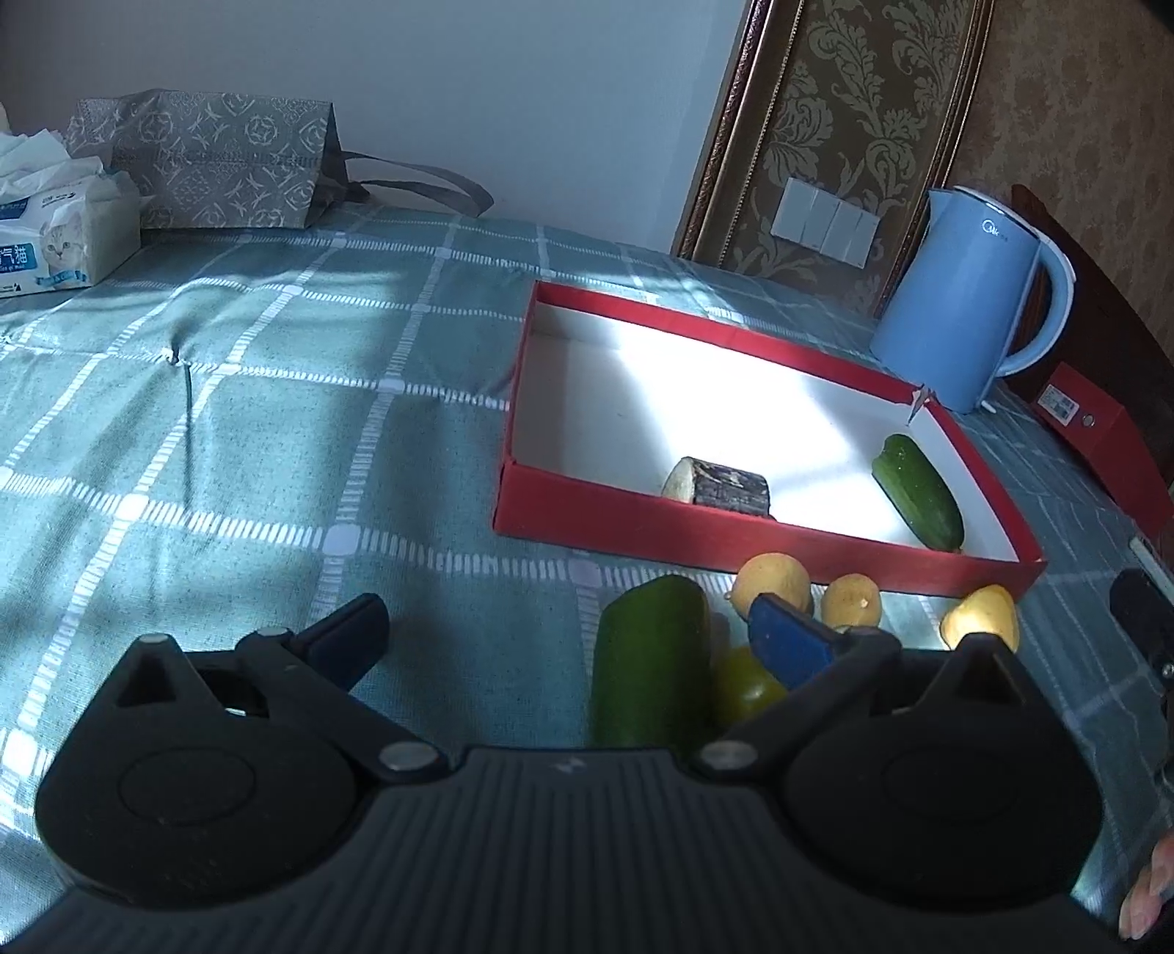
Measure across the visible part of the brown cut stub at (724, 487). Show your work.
Real size ~ 4.1 cm
Opposite edges: (668, 475), (769, 497)
Size in the image = sqrt((769 - 668)**2 + (497 - 475)**2) = 103 px
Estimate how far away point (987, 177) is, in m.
0.662
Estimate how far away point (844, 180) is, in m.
0.626
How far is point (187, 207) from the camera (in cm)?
34.3
